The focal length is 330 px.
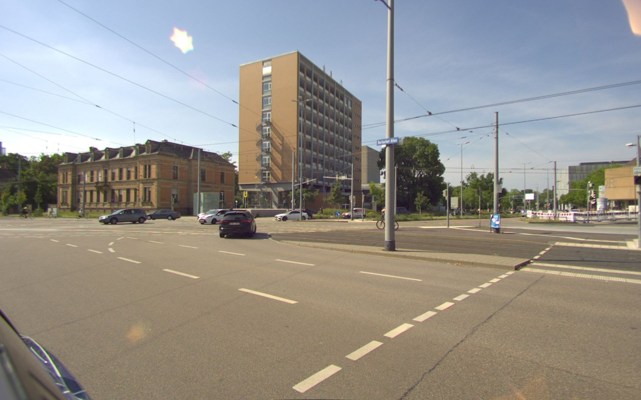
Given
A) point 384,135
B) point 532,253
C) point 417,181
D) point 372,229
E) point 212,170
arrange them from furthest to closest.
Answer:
point 417,181 → point 212,170 → point 372,229 → point 532,253 → point 384,135

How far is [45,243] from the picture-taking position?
50.1ft

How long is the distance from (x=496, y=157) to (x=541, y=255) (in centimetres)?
1115

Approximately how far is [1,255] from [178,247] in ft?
18.0

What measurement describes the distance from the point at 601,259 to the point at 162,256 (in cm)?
1436

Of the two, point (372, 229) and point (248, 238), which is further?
point (372, 229)

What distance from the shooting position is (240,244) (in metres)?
15.2

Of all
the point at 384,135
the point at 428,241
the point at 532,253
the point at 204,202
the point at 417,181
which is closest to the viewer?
the point at 384,135

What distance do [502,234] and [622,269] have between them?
12518 mm

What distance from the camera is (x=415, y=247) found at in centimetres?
1448

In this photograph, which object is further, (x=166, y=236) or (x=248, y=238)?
(x=166, y=236)

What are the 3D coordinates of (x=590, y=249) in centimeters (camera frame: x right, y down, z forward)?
(1159, 206, 1405)

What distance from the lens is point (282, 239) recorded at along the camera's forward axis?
1835 cm

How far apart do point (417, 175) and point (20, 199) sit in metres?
83.2

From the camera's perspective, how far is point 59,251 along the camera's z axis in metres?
12.1

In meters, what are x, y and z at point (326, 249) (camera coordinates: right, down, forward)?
(0.40, 1.87, 12.61)

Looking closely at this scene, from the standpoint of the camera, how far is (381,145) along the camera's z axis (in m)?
11.7

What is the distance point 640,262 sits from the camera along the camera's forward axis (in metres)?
10.7

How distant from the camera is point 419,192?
256 ft

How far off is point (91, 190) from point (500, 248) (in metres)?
80.1

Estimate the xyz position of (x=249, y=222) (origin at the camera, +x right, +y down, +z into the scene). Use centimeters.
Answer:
(-339, 118, 1716)

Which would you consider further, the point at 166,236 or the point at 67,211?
the point at 67,211

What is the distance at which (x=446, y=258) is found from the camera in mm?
9716
